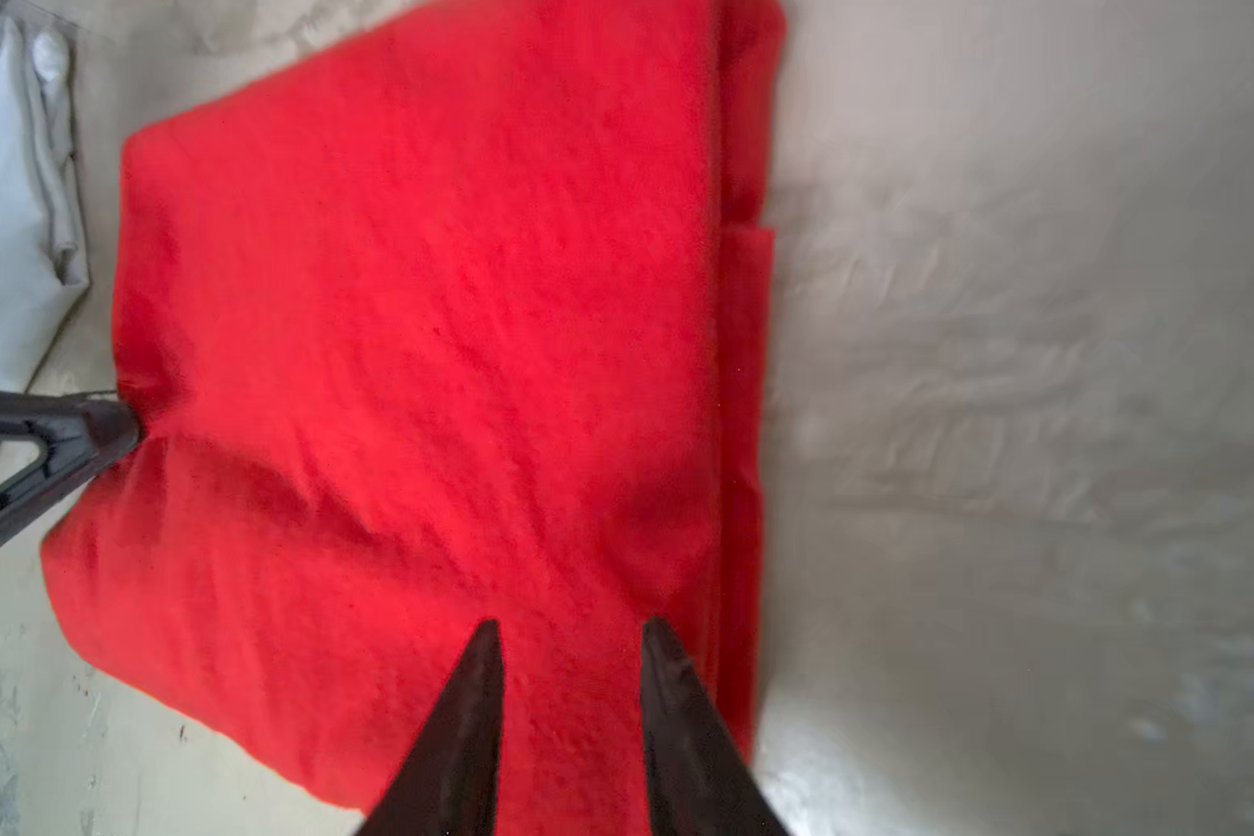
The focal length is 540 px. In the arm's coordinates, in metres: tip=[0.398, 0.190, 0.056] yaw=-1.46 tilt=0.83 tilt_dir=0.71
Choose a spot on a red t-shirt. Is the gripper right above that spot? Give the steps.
Red t-shirt: pixel (433, 296)
Where the gripper would land: (621, 628)
Error right in the picture ≈ -0.044 m
Error up in the picture ≈ 0.071 m
Picture right, in the arm's axes = (cos(yaw), sin(yaw)) = (cos(-1.46), sin(-1.46)) = (0.111, -0.994)
Picture up, in the arm's axes = (-sin(yaw), cos(yaw)) = (0.994, 0.111)
Move = error right · picture right + error up · picture up = -0.044 · (0.111, -0.994) + 0.071 · (0.994, 0.111) = (0.066, 0.052) m
New position = tip + move = (0.398, 0.190) + (0.066, 0.052) = (0.464, 0.242) m
Length of the move = √(0.066² + 0.052²) = 0.084 m
Lined up (within 0.02 m)? 0.084 ≥ 0.02, so no
